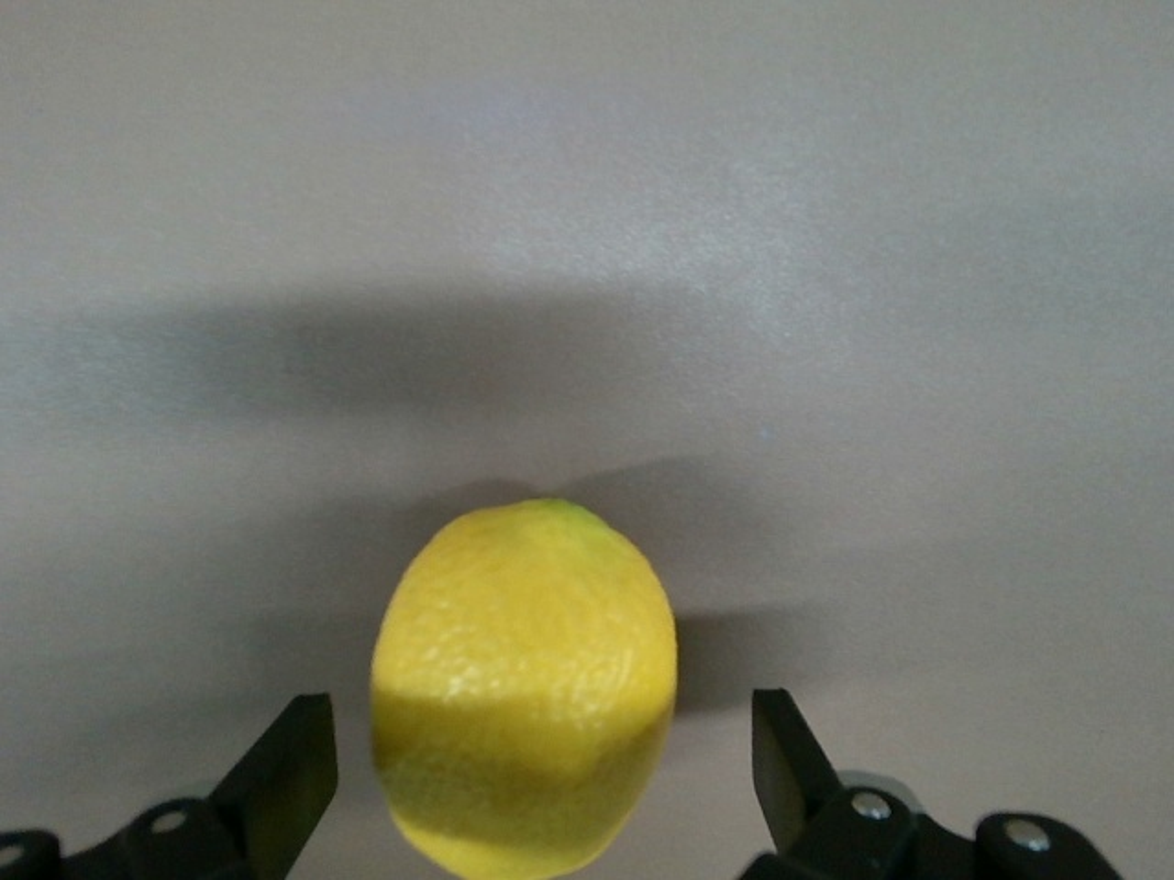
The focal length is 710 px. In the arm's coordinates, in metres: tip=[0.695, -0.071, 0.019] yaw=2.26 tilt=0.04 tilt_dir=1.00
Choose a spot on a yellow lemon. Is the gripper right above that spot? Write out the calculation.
Yellow lemon: at (523, 688)
Spot straight below the gripper: (544, 701)
Gap right in the image ≈ -0.001 m
Gap up in the image ≈ 0.022 m
Image right, in the arm's axes = (cos(yaw), sin(yaw)) = (cos(2.26), sin(2.26)) = (-0.636, 0.772)
Image up, in the arm's axes = (-sin(yaw), cos(yaw)) = (-0.772, -0.636)
Move = gap right × image right + gap up × image up = -0.001 × (-0.636, 0.772) + 0.022 × (-0.772, -0.636) = (-0.016, -0.015) m
Goal = tip + move = (0.695, -0.071) + (-0.016, -0.015) = (0.679, -0.086) m
Distance to move = √((-0.016)² + (-0.015)²) = 0.022 m
Lined up (within 0.02 m)? 0.022 ≥ 0.02, so no
